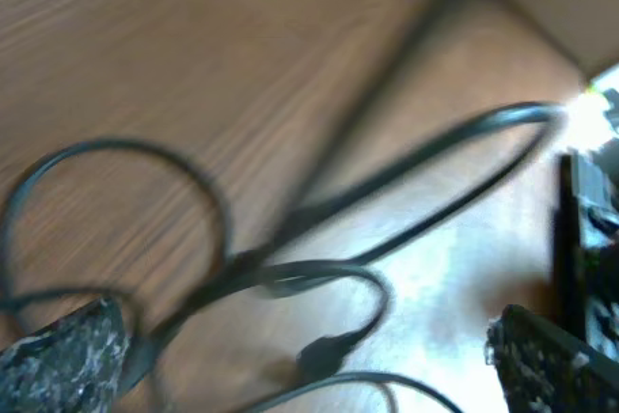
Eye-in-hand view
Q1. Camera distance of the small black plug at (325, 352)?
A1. In camera coordinates, the small black plug at (325, 352) has a depth of 283mm.

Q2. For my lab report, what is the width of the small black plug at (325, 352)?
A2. The width of the small black plug at (325, 352) is 23mm.

